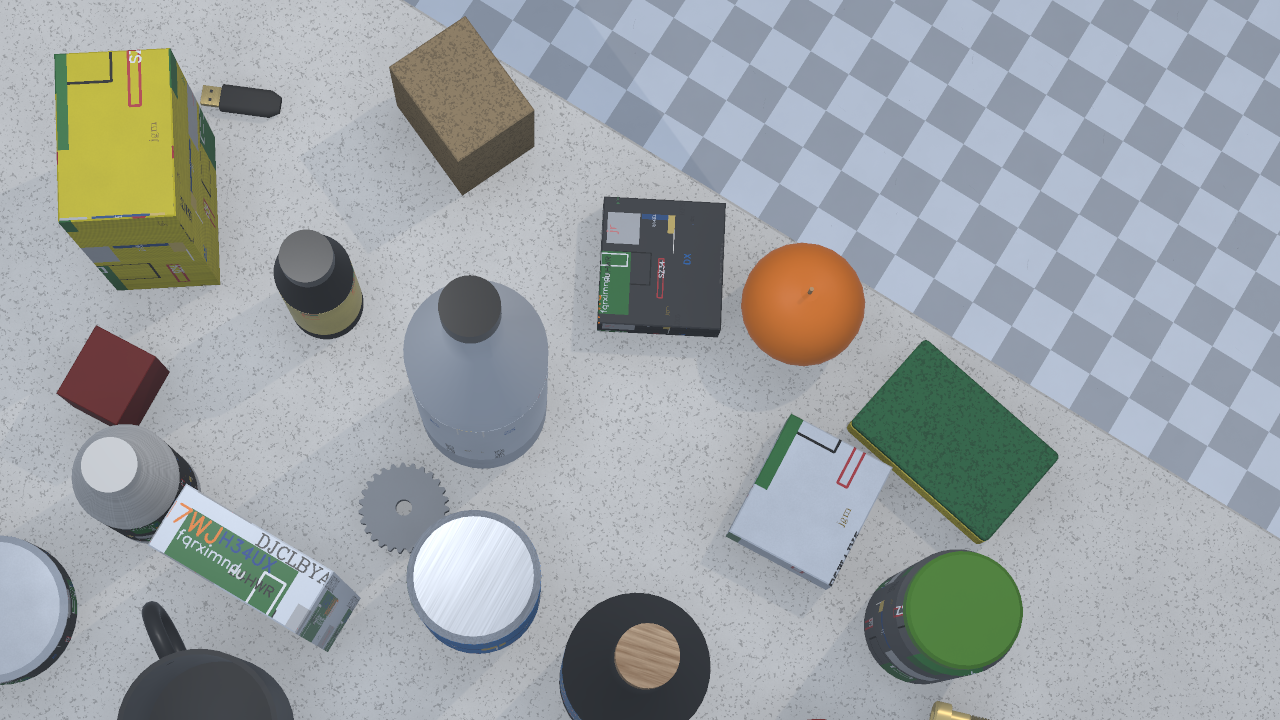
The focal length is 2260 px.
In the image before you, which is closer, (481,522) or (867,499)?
(481,522)

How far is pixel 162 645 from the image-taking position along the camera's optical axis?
125.8 cm

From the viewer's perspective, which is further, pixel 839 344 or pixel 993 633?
pixel 839 344

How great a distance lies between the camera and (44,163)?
54.52 inches

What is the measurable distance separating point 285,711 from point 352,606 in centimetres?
7.5

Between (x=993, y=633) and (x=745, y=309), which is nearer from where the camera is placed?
(x=993, y=633)

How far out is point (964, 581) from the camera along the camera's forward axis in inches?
47.88

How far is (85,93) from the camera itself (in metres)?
1.214

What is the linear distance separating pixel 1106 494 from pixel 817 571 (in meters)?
0.190

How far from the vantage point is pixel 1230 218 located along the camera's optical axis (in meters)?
2.382

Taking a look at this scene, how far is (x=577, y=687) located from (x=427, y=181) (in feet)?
1.258

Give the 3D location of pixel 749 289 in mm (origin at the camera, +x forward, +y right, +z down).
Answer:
(1341, 65, -42)

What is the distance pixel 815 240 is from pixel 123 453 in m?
1.245

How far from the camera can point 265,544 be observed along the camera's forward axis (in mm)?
1166

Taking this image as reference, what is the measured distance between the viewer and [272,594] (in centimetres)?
116.1

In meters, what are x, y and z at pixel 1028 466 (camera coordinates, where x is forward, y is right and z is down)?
(1.352, 0.232, 0.064)

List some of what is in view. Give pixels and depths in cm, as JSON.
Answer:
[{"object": "box", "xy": [463, 105], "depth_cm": 132.0}, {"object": "bottle", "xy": [478, 371], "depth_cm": 114.1}]

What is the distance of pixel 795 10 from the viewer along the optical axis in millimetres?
2402
